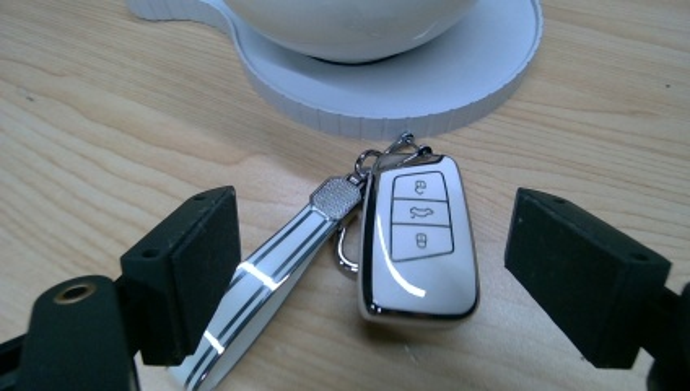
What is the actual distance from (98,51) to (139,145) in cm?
8.6

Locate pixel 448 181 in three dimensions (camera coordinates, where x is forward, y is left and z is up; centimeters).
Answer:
(13.6, -4.0, 0.5)

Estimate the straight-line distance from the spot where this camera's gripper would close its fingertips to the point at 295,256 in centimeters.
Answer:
3.2

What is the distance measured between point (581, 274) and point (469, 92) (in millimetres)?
111

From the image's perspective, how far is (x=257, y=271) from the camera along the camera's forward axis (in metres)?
0.120

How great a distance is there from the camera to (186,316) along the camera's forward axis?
2.70 inches

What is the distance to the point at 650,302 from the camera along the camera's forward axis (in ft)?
0.212

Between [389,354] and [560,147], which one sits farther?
[560,147]

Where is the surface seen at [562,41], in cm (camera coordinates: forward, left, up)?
(19.7, -12.3, 8.6)

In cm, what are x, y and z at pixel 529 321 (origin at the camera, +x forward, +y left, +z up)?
(12.6, -6.7, -4.6)

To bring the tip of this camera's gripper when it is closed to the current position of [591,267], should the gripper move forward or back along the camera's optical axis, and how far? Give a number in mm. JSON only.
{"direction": "back", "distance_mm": 43}

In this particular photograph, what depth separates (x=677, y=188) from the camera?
0.150 meters

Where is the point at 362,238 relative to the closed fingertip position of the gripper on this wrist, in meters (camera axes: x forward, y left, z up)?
(0.013, 0.003, -0.009)

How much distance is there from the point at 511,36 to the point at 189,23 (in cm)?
18.9

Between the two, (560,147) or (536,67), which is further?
(536,67)

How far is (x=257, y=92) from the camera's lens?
184 millimetres

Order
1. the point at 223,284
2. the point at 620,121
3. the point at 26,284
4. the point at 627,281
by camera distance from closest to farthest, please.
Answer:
1. the point at 627,281
2. the point at 223,284
3. the point at 26,284
4. the point at 620,121

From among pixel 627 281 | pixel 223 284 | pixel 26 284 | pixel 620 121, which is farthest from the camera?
pixel 620 121

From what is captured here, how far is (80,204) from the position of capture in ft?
0.520

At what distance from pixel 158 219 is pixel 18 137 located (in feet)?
0.321

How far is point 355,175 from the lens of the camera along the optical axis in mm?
147

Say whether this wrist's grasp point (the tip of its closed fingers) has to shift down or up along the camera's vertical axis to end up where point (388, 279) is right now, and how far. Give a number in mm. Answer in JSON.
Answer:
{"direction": "down", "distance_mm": 21}

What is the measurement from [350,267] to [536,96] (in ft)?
0.422

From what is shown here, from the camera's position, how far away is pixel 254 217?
0.497 ft

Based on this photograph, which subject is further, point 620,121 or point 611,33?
point 611,33

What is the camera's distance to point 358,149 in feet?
0.547
